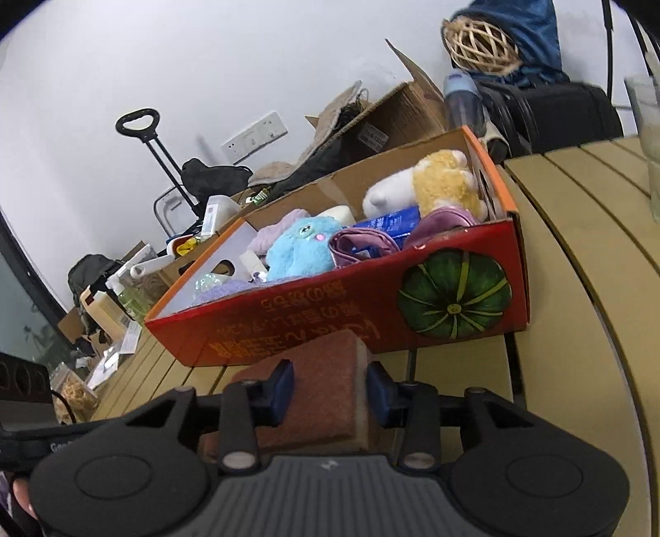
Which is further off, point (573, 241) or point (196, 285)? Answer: point (196, 285)
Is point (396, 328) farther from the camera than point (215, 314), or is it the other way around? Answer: point (215, 314)
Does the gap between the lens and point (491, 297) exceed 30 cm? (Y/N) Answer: N
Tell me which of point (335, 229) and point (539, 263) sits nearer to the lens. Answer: point (539, 263)
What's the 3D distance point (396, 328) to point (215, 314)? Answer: ~12.6 cm
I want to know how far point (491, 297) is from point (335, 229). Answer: ~17.7 cm
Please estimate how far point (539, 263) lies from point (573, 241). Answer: ~3.7 cm
